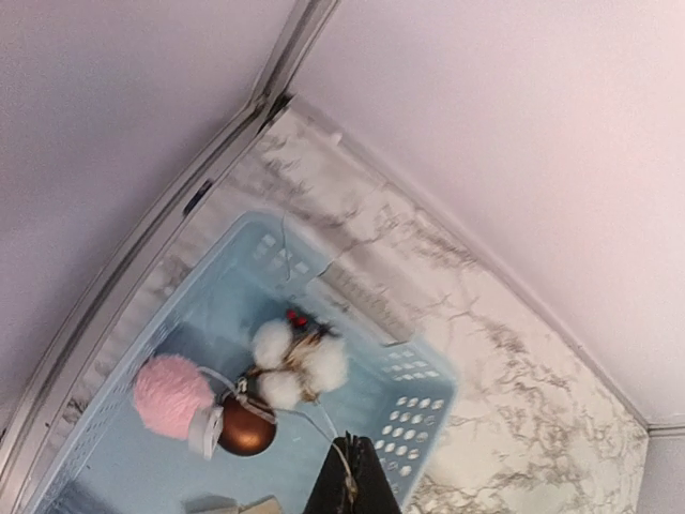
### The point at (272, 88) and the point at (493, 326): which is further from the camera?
point at (493, 326)

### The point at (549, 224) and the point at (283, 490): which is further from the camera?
point at (549, 224)

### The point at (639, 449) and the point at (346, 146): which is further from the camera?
point at (639, 449)

